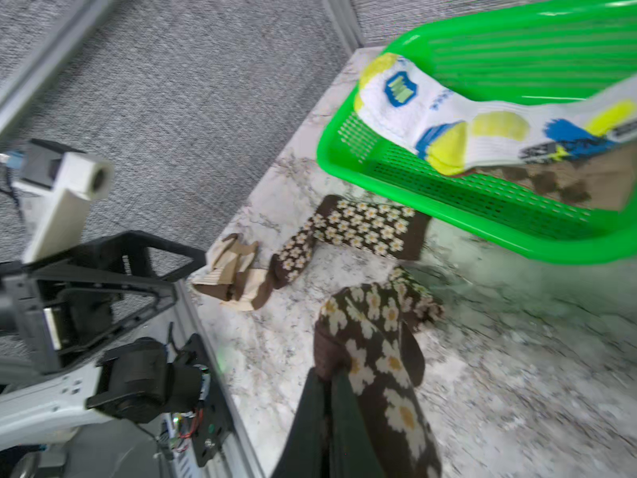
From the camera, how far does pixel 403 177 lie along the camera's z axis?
41.7cm

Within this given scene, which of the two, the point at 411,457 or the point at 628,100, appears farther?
the point at 628,100

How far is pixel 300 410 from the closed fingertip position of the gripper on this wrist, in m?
0.023

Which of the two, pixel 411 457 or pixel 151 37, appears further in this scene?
pixel 151 37

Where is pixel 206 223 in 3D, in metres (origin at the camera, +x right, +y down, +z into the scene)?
(-0.288, -0.038, 0.700)

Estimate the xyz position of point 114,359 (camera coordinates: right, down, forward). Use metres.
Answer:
(-0.271, 0.149, 0.369)

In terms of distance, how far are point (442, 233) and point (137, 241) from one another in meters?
0.356

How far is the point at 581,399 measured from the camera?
0.219 m

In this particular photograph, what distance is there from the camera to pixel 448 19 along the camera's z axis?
36.8 cm

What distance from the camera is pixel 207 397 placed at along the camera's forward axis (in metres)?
0.443

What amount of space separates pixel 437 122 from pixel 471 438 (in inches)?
13.32

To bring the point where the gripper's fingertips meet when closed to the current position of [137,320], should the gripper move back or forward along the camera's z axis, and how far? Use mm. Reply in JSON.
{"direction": "forward", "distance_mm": 109}

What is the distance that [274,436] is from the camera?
35.9cm

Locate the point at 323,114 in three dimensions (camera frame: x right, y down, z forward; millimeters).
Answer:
(13, -288, 652)

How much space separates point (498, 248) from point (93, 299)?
15.07 inches

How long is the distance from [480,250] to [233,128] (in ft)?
1.925

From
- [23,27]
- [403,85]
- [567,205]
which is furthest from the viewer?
[23,27]

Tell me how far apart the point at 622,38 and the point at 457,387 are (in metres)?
0.366

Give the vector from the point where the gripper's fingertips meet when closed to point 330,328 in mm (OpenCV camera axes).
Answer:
(1, -15, 10)

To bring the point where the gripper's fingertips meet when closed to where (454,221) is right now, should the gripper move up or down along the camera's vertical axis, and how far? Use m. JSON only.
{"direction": "up", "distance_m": 0.064}

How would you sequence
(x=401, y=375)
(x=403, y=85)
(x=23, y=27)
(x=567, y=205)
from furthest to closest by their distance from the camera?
(x=23, y=27), (x=403, y=85), (x=567, y=205), (x=401, y=375)

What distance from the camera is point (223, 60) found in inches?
23.05

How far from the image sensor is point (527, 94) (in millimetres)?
349

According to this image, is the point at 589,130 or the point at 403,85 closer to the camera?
the point at 589,130

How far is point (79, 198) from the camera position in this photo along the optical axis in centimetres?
21.3

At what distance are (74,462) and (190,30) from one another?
33.88 inches

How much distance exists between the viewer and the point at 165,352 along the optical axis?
0.408 meters
